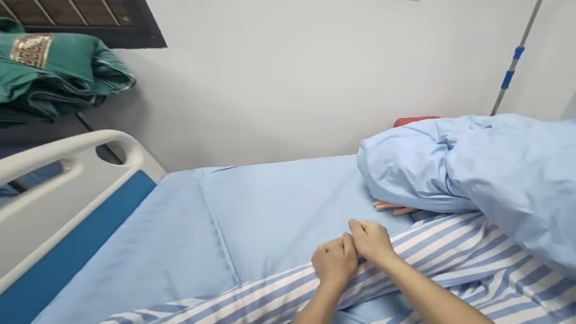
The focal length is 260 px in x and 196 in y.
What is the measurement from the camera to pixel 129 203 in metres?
0.876

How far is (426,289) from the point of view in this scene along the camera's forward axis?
278 millimetres

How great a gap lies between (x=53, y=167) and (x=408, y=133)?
0.822 meters

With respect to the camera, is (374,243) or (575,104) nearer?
(374,243)

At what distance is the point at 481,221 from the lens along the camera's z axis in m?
0.432

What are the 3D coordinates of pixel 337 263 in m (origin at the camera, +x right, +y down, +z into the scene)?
(0.080, 0.214, 0.391)

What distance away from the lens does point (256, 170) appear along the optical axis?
3.236 ft

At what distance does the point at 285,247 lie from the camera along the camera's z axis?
61.6cm

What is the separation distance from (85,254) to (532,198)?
2.938 ft

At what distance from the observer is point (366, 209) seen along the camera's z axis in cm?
68.4

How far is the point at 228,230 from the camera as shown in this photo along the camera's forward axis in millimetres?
702

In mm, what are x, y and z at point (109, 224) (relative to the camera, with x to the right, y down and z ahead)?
(-417, 207, 781)

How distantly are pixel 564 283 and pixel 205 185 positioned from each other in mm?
933

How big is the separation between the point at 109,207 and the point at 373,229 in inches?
26.99

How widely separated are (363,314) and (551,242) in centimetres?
34.6

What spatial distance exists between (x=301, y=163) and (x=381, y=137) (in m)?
0.423

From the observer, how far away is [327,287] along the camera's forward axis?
0.357m

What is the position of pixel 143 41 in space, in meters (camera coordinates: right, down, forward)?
(-0.521, -0.616, 1.248)

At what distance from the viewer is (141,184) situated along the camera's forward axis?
938 millimetres
